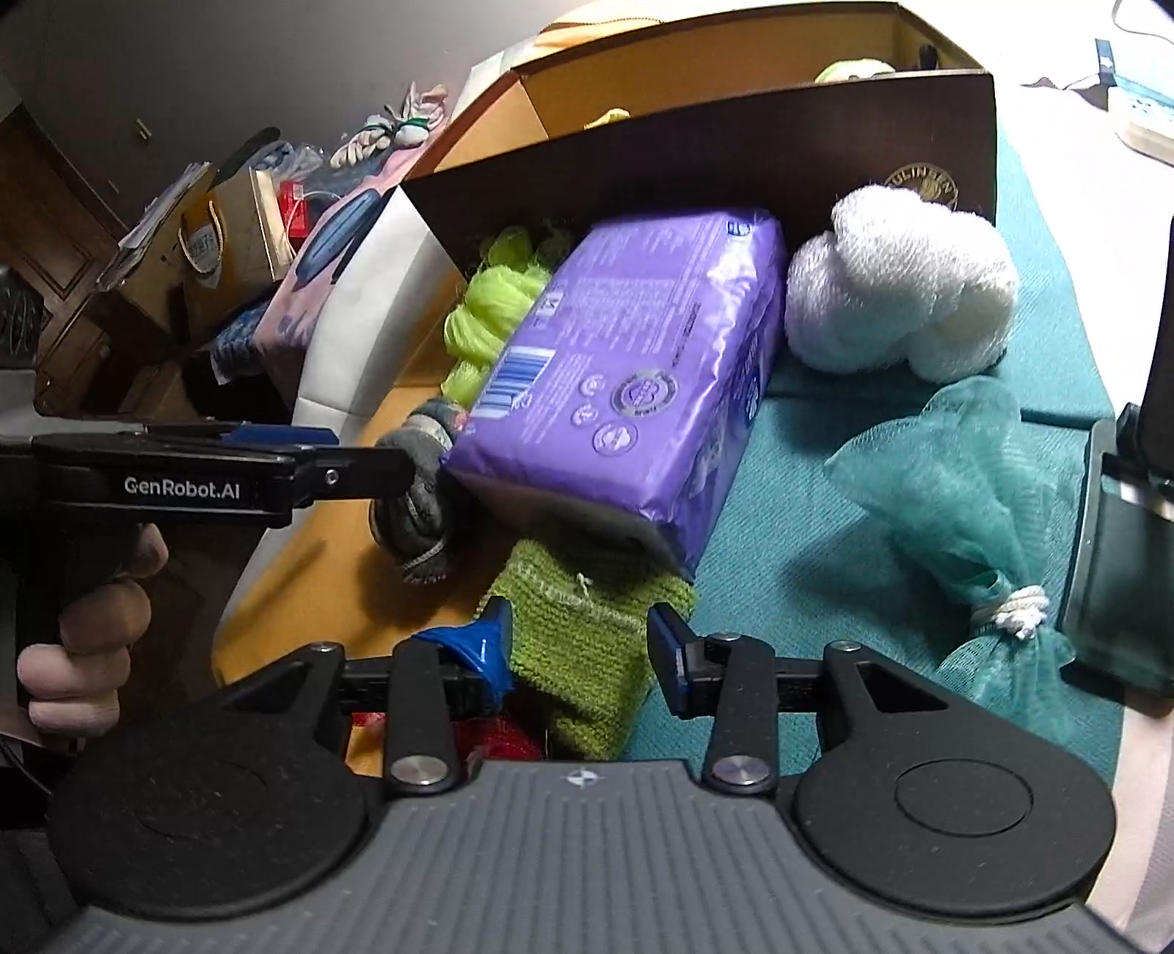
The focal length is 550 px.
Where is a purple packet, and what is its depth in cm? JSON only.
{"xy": [613, 415], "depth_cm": 18.2}
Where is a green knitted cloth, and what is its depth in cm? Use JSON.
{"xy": [580, 604], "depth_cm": 17.7}
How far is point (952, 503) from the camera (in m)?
0.138
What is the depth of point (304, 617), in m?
0.275
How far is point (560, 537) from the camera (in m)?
0.191
